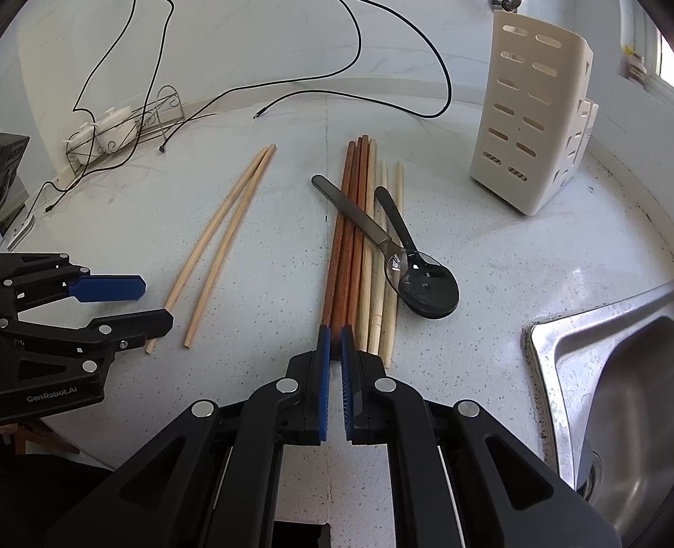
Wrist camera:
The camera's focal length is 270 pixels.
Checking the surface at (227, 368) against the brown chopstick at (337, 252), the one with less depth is the surface at (227, 368).
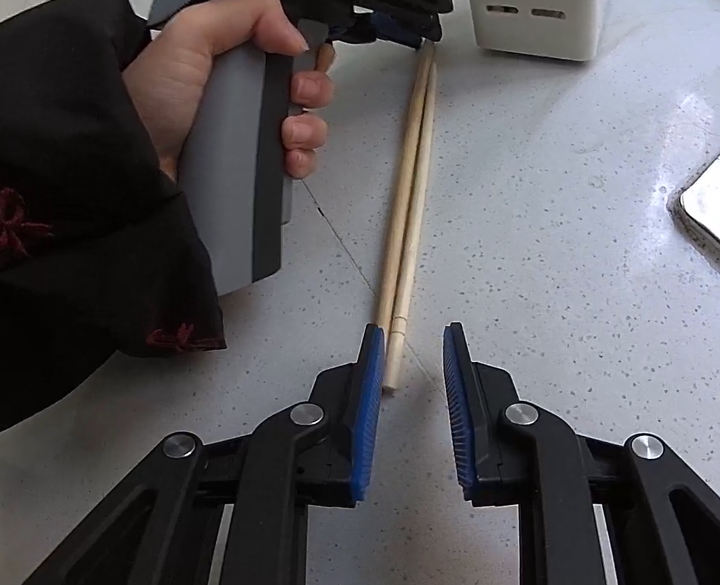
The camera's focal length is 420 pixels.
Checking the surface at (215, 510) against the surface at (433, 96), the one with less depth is the surface at (215, 510).
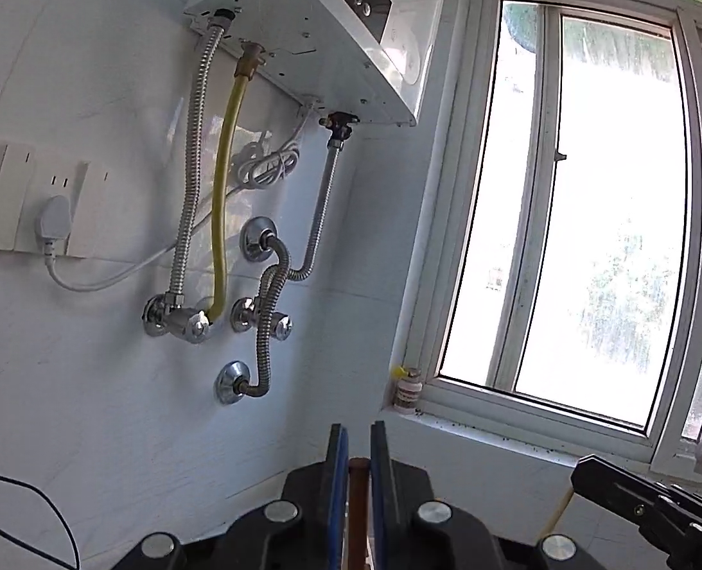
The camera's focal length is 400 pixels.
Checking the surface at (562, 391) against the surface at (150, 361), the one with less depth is the surface at (150, 361).
